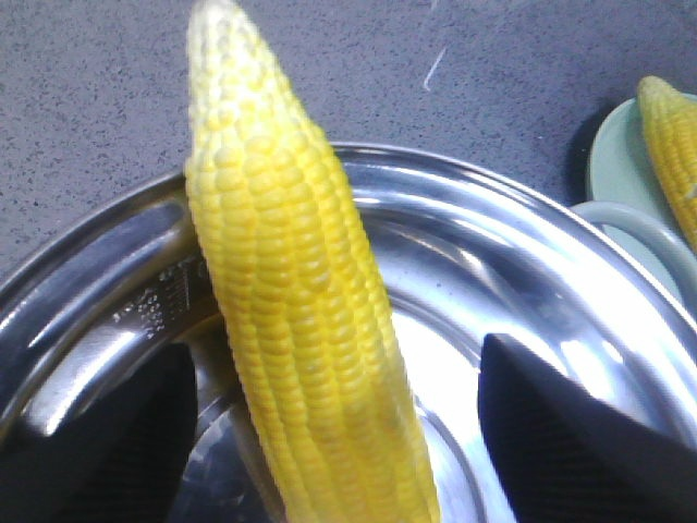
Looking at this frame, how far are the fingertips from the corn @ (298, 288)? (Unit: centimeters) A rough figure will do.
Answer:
~2 centimeters
